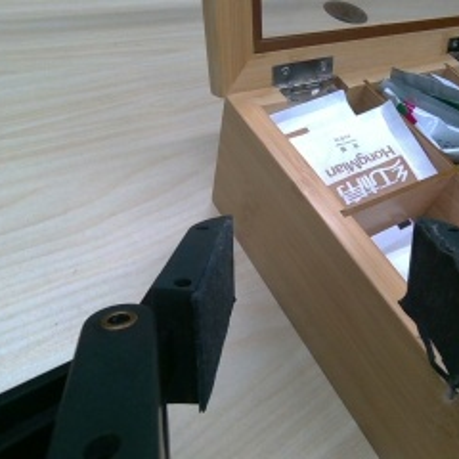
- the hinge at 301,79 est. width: 0.8 inches
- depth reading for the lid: 7.7 inches
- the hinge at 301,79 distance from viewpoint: 8.3 inches
